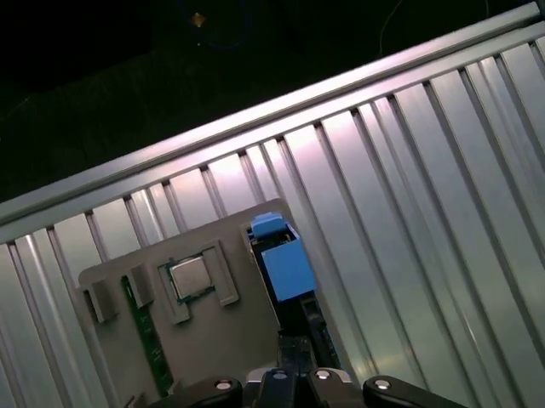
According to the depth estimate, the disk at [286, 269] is 165 millimetres from the camera.
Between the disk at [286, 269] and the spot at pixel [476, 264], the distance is 250 millimetres.
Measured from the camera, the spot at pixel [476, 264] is 324 millimetres away.
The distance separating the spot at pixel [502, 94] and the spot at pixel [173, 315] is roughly 385 millimetres.
